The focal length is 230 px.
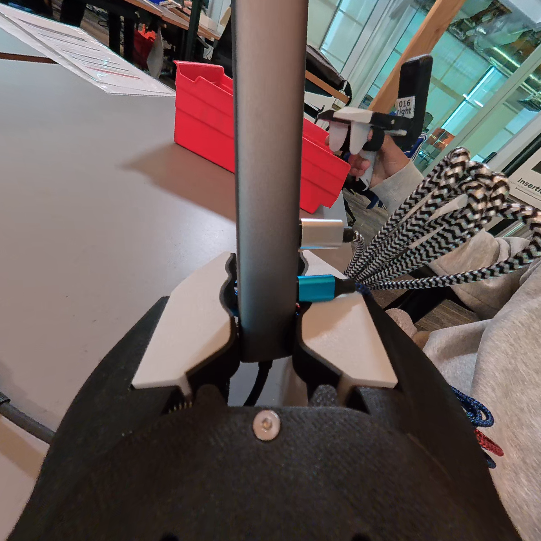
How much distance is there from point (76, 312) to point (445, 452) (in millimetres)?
193

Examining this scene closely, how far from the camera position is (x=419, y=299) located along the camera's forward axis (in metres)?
0.53

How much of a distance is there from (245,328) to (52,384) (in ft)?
0.39

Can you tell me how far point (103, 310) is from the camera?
157 mm

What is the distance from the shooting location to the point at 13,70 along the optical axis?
307 mm

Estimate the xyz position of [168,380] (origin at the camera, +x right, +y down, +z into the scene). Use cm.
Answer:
(-2.8, 3.1, 6.3)

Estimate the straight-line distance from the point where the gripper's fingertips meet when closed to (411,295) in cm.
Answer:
55.0

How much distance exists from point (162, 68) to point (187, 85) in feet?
13.56

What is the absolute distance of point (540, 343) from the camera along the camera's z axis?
0.713 ft

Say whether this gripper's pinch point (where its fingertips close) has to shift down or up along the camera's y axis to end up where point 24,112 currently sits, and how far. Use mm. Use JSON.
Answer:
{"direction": "up", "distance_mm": 171}

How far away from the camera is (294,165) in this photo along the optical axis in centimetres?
7.2

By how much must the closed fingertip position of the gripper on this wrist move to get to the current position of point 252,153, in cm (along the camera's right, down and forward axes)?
(-0.4, -2.6, -7.5)

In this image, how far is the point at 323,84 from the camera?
1359 millimetres

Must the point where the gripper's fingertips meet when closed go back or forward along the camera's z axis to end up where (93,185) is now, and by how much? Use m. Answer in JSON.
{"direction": "forward", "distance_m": 0.086}

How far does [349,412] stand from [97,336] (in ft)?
0.52

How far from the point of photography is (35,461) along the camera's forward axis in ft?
0.33

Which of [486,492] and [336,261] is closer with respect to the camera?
[486,492]

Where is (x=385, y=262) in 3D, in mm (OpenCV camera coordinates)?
(56, -4, 112)

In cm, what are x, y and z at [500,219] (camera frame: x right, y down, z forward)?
(63.4, -14.2, 62.6)

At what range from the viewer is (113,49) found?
2285 mm

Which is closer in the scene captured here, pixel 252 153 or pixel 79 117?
pixel 252 153

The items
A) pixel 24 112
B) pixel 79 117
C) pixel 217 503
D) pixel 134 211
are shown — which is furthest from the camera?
pixel 79 117

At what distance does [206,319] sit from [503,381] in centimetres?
28.6

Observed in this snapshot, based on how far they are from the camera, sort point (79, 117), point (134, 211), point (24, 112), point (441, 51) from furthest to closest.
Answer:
point (441, 51), point (79, 117), point (24, 112), point (134, 211)

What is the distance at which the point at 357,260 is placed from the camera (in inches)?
5.44

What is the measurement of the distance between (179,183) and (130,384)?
0.957ft

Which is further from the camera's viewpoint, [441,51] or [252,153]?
[441,51]
